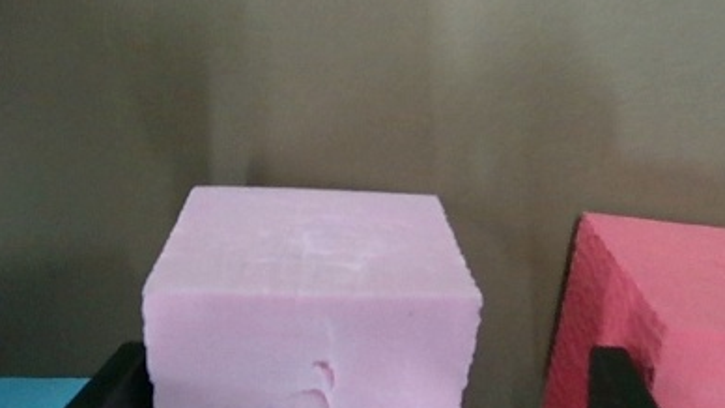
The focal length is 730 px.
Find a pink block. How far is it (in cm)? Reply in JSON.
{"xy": [314, 375], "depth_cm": 13.0}
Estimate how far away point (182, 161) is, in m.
0.193
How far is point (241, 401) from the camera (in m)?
0.131
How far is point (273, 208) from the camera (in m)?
0.163
